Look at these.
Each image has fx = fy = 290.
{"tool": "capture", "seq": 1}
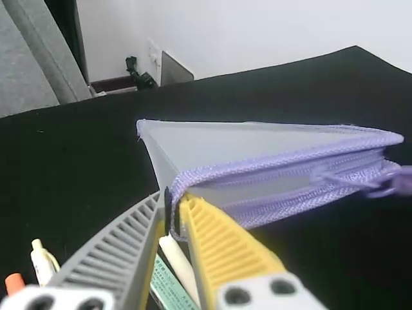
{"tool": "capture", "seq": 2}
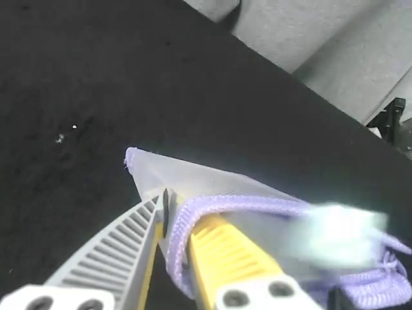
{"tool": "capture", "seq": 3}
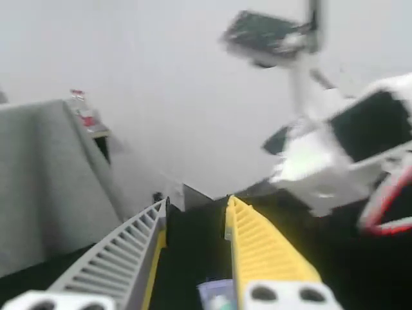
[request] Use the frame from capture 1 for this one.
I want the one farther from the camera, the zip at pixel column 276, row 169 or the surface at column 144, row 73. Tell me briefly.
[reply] The surface at column 144, row 73 is farther.
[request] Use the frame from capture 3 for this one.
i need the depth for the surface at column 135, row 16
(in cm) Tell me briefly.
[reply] Roughly 156.3 cm from the viewpoint.
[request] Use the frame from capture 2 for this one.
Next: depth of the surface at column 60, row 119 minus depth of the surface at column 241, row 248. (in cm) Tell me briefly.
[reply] Close to 19.2 cm.
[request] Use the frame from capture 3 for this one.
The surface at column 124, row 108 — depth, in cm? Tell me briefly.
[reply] I'd say 190.2 cm.
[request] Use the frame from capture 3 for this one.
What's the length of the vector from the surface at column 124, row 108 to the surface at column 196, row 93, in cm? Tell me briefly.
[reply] Looks like 77.0 cm.
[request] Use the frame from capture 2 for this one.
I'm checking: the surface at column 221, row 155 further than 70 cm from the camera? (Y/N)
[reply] N
